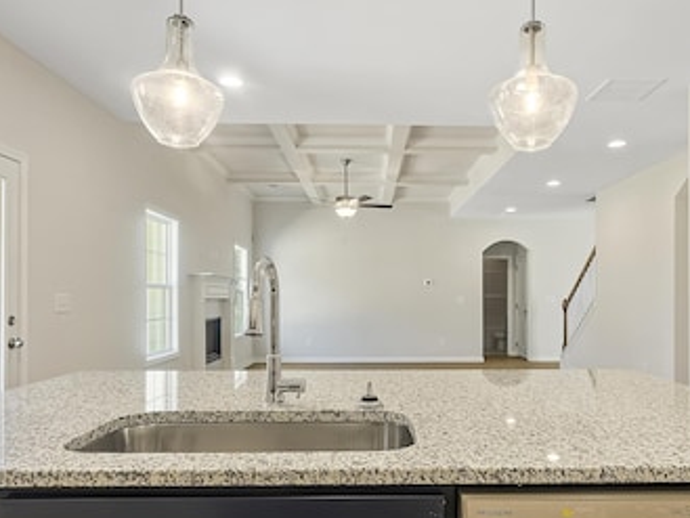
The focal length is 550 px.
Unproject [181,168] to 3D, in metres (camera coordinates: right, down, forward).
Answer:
(-1.71, -0.94, 6.09)

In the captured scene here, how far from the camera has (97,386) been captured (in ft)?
6.10

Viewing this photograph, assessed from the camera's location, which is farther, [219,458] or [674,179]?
[674,179]

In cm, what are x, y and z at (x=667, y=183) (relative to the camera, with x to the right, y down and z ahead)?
(323, -75, 533)

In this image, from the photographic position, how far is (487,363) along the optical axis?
9.20 meters

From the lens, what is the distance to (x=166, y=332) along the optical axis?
5721mm

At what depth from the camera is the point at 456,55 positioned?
3.26 m

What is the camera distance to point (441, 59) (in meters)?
3.32

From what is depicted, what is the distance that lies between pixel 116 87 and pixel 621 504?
4.00m

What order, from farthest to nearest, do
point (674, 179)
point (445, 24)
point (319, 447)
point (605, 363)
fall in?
1. point (605, 363)
2. point (674, 179)
3. point (445, 24)
4. point (319, 447)

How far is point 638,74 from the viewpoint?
3425 millimetres

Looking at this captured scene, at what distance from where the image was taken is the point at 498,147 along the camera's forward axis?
5595 mm

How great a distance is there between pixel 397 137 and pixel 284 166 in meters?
2.28

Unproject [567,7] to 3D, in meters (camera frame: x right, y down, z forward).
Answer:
(1.09, -1.21, 2.68)

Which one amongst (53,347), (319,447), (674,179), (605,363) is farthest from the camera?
(605,363)

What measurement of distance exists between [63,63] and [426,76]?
2256mm

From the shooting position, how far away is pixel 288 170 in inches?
293

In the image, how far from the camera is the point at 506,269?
10.7 m

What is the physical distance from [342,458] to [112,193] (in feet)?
13.3

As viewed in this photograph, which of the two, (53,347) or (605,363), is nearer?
(53,347)

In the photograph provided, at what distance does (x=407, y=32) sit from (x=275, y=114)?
5.32 feet

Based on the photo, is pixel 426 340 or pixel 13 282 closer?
pixel 13 282

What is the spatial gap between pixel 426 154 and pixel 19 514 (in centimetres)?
564
